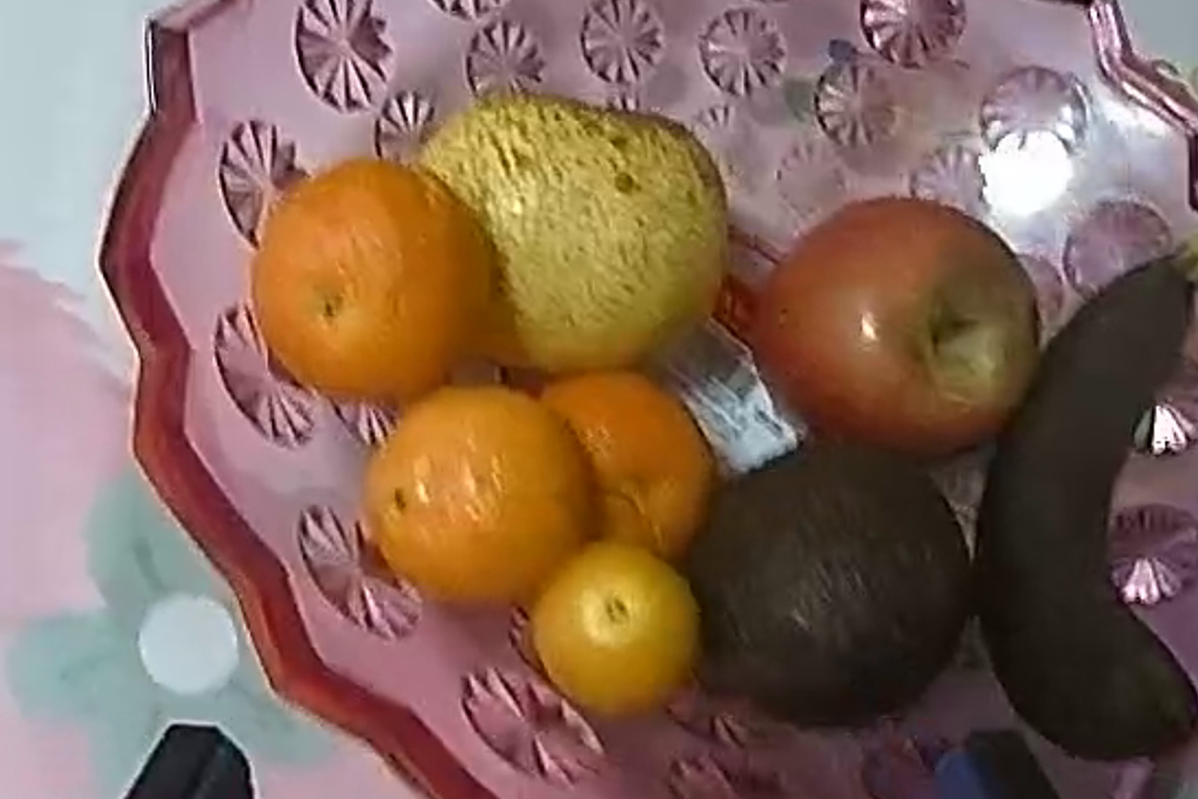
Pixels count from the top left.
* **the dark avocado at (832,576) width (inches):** 2.1
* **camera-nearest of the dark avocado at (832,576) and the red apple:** dark avocado
